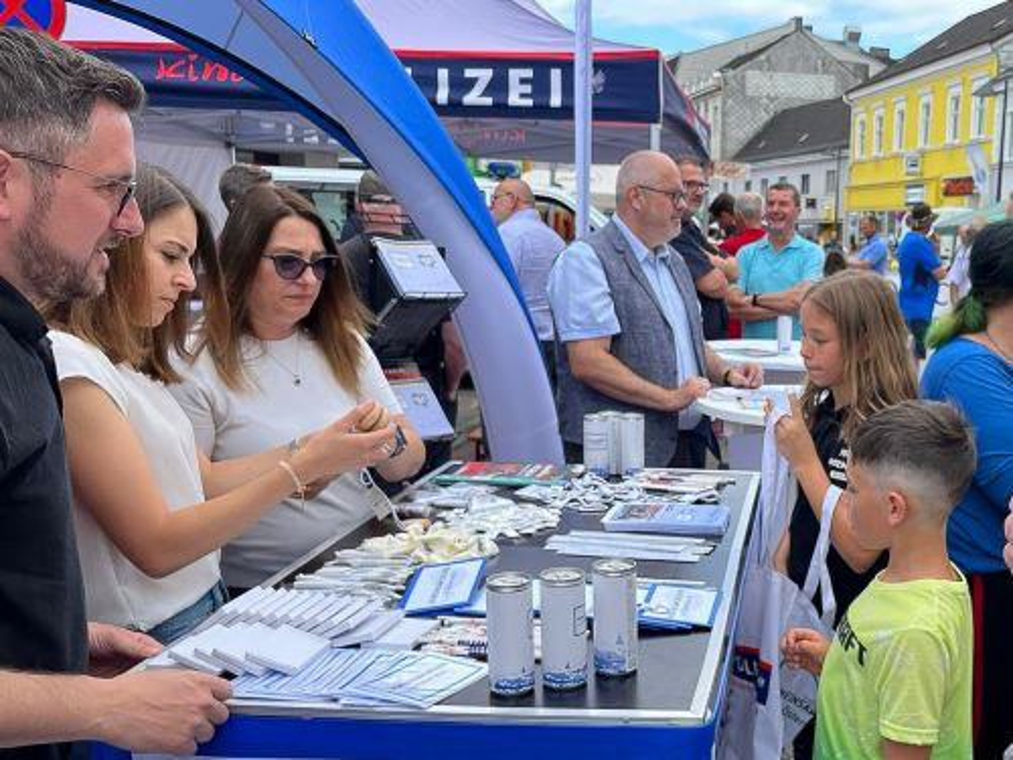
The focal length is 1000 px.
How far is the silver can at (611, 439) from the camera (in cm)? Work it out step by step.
Endpoints: (610, 411), (617, 474)
Actual size: about 18.7 cm
Apparent size = sqrt((617 - 610)^2 + (474 - 411)^2) = 63 px
Distance = focal length * actual size / apparent size = 1000 * 18.7 / 63 = 296.8 cm
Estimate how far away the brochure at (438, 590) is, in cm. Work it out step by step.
Endpoints: (404, 593), (482, 581)
Actual size: about 15.9 cm
Apparent size = sqrt((482 - 404)^2 + (593 - 581)^2) = 79 px
Distance = focal length * actual size / apparent size = 1000 * 15.9 / 79 = 201.3 cm
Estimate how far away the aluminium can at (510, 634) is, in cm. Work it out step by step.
Endpoints: (508, 572), (512, 697)
Actual size: about 19.0 cm
Apparent size = sqrt((512 - 508)^2 + (697 - 572)^2) = 125 px
Distance = focal length * actual size / apparent size = 1000 * 19.0 / 125 = 152.0 cm
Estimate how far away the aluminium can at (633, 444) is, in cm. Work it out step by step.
Endpoints: (631, 412), (631, 472)
Actual size: about 17.4 cm
Apparent size = 472 - 412 = 60 px
Distance = focal length * actual size / apparent size = 1000 * 17.4 / 60 = 290.0 cm
